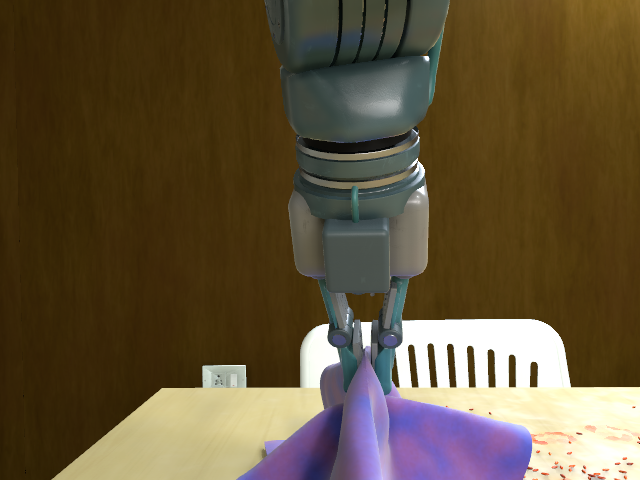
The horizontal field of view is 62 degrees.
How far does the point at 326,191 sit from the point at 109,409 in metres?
1.75

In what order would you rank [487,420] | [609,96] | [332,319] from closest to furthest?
[332,319] → [487,420] → [609,96]

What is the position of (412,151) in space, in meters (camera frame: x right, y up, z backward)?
(0.045, 0.043, -0.259)

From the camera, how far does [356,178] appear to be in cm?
25.4

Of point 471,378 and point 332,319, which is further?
point 471,378

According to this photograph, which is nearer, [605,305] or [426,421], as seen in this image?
[426,421]

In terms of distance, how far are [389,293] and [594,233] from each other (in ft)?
5.43

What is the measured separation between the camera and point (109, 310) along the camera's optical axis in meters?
1.75

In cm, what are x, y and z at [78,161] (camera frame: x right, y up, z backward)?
(-78.8, 25.6, -174.2)

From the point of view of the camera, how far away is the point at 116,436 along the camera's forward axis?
19.61 inches

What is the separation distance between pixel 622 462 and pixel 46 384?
5.826ft

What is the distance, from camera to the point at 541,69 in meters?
1.72

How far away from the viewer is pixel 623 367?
68.23 inches

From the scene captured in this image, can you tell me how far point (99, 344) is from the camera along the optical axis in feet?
5.74

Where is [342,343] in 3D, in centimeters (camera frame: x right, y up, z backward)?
(1.4, -6.3, -32.6)

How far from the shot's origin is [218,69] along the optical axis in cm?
173.3

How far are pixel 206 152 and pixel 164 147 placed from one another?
0.453 ft

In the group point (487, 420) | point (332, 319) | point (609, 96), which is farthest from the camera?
point (609, 96)

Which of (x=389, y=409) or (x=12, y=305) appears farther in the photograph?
(x=12, y=305)

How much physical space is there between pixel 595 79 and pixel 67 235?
1787 millimetres

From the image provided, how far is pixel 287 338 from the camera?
1743 millimetres

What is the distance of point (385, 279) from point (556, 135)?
167.6 cm

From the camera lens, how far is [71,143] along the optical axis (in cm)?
174.1
